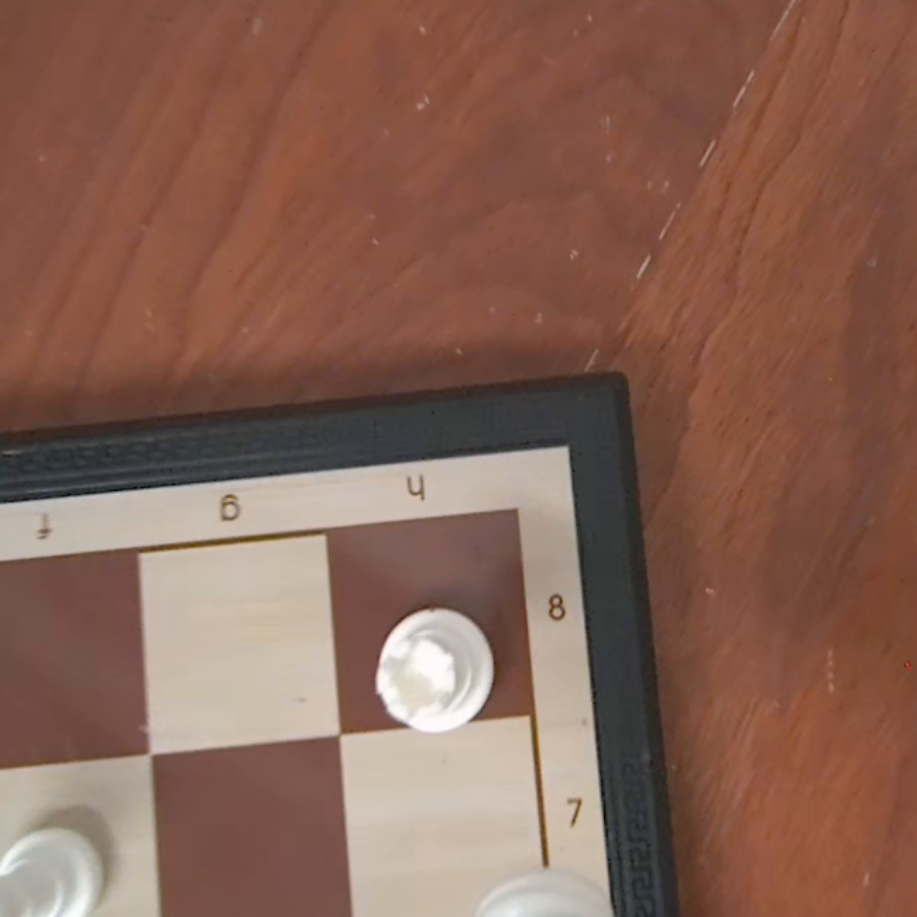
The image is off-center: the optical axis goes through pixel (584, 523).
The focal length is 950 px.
1. Estimate the camera-relative 3D coordinates of the white chessmen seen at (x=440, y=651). Units: millimeters. Axes: x right, y down, z forward.
-15, 19, 150
